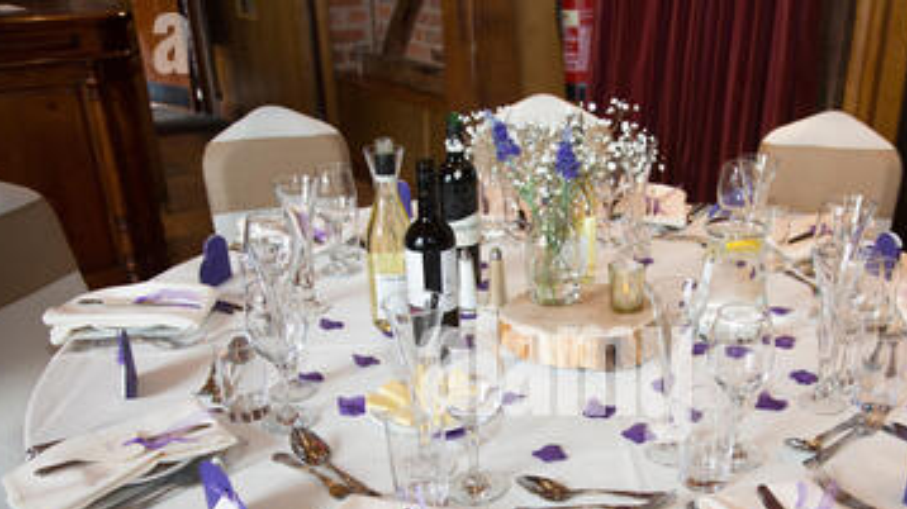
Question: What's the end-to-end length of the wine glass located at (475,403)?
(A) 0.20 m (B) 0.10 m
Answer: A

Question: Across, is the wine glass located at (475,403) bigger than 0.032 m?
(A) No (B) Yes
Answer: B

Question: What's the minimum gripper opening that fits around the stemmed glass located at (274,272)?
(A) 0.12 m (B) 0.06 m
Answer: B

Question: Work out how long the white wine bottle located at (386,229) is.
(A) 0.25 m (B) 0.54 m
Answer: A

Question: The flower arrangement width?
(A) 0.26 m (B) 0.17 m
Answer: A

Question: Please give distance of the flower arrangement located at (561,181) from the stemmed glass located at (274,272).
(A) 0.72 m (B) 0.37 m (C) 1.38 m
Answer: B

